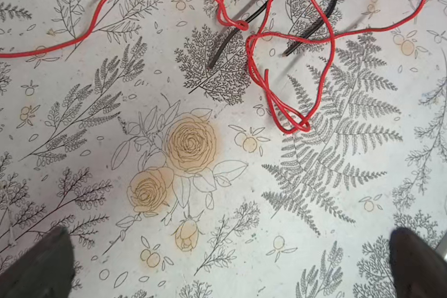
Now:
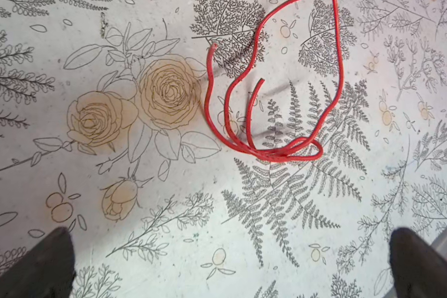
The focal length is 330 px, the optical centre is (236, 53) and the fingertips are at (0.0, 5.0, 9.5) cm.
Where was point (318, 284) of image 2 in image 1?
[380, 227]
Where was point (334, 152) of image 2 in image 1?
[357, 111]
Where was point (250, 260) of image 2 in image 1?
[307, 234]
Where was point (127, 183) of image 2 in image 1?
[187, 222]
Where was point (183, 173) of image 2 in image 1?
[225, 196]
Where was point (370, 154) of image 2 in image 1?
[399, 92]
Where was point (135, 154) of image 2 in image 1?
[184, 200]
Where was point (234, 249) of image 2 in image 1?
[289, 232]
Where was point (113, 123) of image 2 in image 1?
[160, 187]
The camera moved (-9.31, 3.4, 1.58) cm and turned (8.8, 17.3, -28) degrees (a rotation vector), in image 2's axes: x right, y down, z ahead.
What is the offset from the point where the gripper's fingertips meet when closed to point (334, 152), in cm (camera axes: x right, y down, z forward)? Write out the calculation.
In image 1: (357, 111)
Lens distortion: small
Without the rotation = (357, 111) rotated by (-8.8, -17.3, 28) degrees = (206, 187)
Shift in x = 206 − 334 = -128 px
Pixels from centre = 206 − 236 = -30 px
Depth = (focal length × move right − pixels from centre × move ahead) / shift = (330 × (-9.31) − (-30) × 1.58) / (-128) = (-3072.3 − (-47.4)) / (-128) = -3024.9 / (-128) = 23.6 cm
Right of the camera ≈ 7.0 cm
Down from the camera ≈ 6.6 cm
From the fingertips = (right, down, depth) − fingertips = (7.0, 6.6, 23.6) − (0.0, 5.0, 9.5) = (7.0, 1.6, 14.1) cm
If I closed now, would that point be between the fingertips? no
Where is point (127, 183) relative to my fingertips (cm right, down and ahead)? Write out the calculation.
In image 1: (187, 222)
Lens distortion: small
Without the rotation = (187, 222) rotated by (-8.8, -17.3, 28) degrees = (-41, 239)
Shift in x = -41 − 127 = -168 px
Pixels from centre = -41 − 236 = -277 px
Depth = (focal length × move right − pixels from centre × move ahead) / shift = (330 × (-9.31) − (-277) × 1.58) / (-168) = (-3072.3 − (-437.66)) / (-168) = -2634.64 / (-168) = 15.7 cm
Right of the camera ≈ -5.2 cm
Down from the camera ≈ 5.8 cm
From the fingertips = (right, down, depth) − fingertips = (-5.2, 5.8, 15.7) − (0.0, 5.0, 9.5) = (-5.2, 0.8, 6.2) cm
If I closed now, would that point be between the fingertips? no
